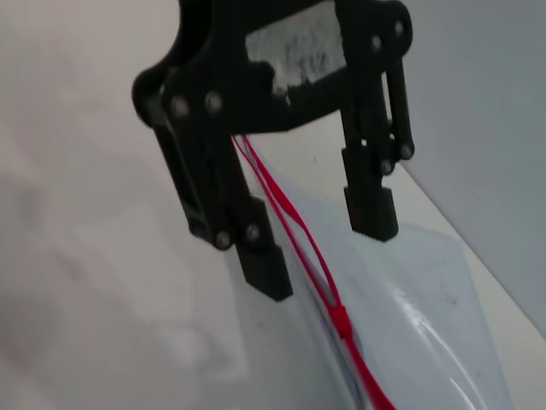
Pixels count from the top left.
**Question:** So how far away from us is the point at column 117, row 409 in this picture?
A: 23.8 in B: 11.0 in
**Answer:** B

**Question:** The point at column 3, row 222 vs the point at column 499, row 197: is the first one nearer the camera?
A: No B: Yes
**Answer:** B

**Question:** Is the gap between the camera and the point at column 452, row 109 smaller than 10 in?
A: No B: Yes
**Answer:** A

**Question:** What depth would a depth sensor at the camera report for the point at column 443, row 405?
A: 9.3 in B: 6.2 in C: 13.9 in
**Answer:** C

**Question:** What depth does the camera see the point at column 95, row 373 at?
A: 7.8 in B: 5.3 in C: 11.3 in D: 3.6 in
**Answer:** C

